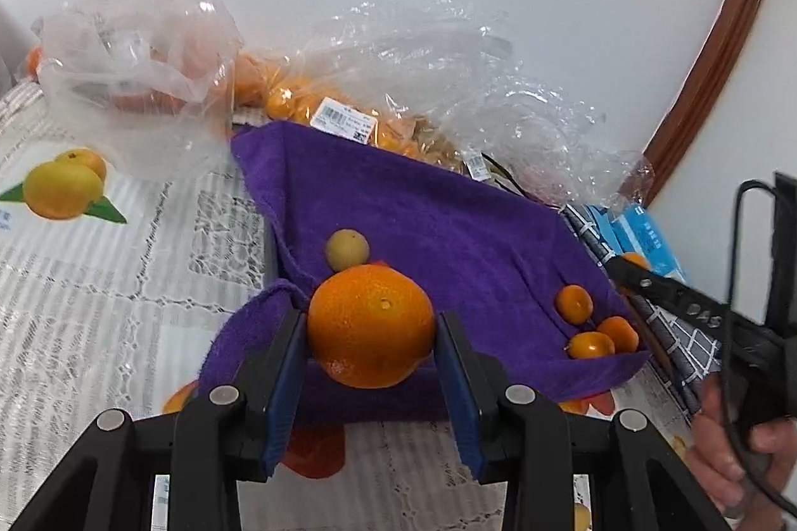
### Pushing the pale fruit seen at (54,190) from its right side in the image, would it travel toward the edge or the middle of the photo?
The edge

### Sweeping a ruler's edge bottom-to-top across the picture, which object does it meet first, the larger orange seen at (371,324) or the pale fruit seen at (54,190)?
The larger orange

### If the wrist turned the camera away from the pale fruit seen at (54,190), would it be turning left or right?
Right

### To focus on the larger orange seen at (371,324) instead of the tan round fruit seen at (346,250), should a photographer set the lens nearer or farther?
Nearer

